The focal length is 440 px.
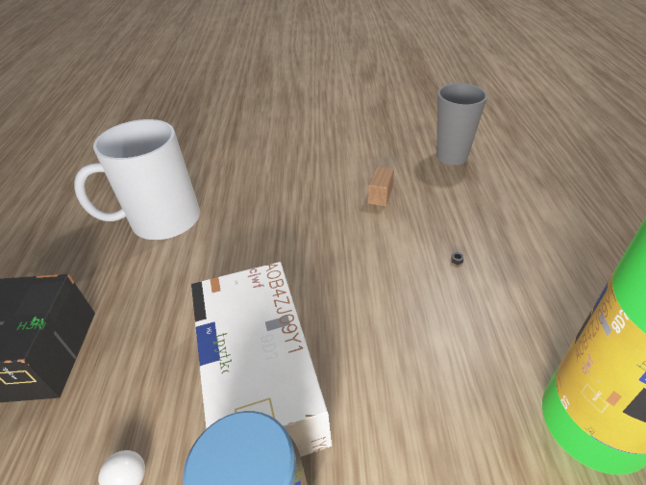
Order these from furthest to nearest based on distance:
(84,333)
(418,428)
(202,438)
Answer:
1. (84,333)
2. (418,428)
3. (202,438)

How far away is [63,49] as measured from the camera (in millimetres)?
1034

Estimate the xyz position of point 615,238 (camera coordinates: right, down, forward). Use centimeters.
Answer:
(35.0, -0.5, 50.7)

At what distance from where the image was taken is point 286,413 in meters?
0.319

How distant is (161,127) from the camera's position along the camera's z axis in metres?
0.534

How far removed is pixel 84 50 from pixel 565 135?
1011 millimetres

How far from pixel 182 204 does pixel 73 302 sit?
0.160 meters

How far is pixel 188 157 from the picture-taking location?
2.244 ft

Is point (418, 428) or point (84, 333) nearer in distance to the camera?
point (418, 428)

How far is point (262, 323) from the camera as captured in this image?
0.377 meters

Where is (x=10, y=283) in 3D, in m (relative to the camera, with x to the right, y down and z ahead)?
(-0.287, 0.038, 0.428)

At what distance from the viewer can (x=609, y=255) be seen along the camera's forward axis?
488 mm

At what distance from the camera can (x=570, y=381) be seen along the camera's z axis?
315 mm

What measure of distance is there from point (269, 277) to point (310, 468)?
0.163 m

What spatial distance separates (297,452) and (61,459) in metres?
0.230

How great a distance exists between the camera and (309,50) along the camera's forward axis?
3.193 feet
